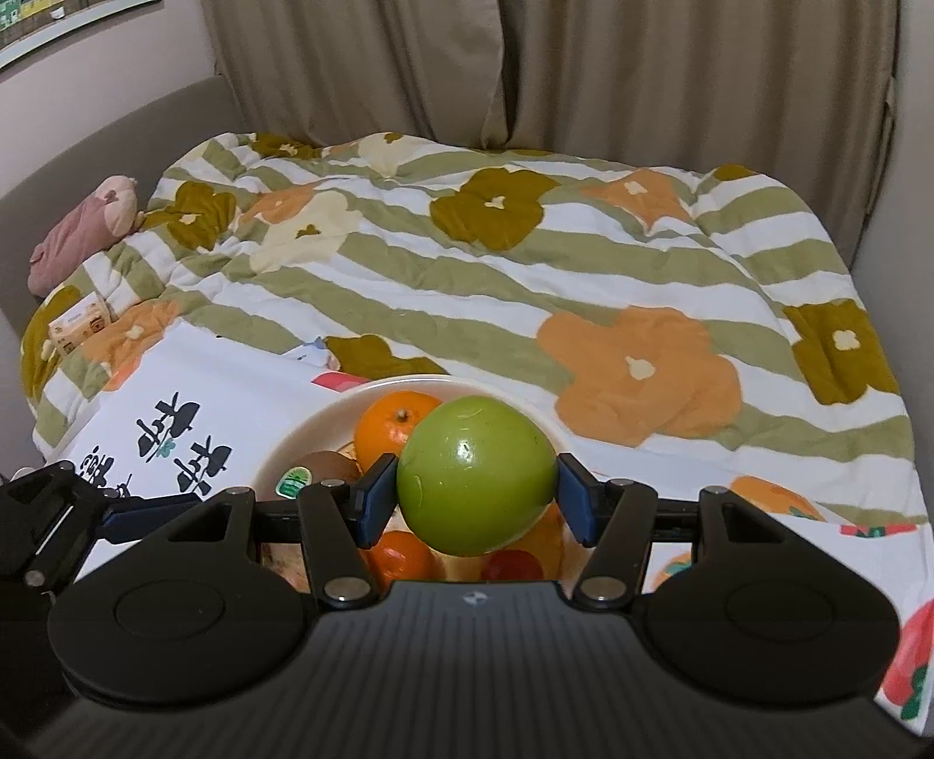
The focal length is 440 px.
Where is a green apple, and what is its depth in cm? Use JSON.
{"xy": [478, 470], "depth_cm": 11.5}
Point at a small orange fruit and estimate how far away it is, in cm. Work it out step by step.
Position in the image: (384, 428)
Endpoints: (357, 462), (415, 392)
Apparent span = sqrt((415 - 357)^2 + (462 - 392)^2) = 91 px
True span: about 5.1 cm
Depth = focal length * true span / apparent span = 440 * 5.1 / 91 = 24.7 cm
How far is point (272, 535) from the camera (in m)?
0.087
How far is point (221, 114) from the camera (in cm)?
121.1
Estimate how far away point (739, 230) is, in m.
0.728
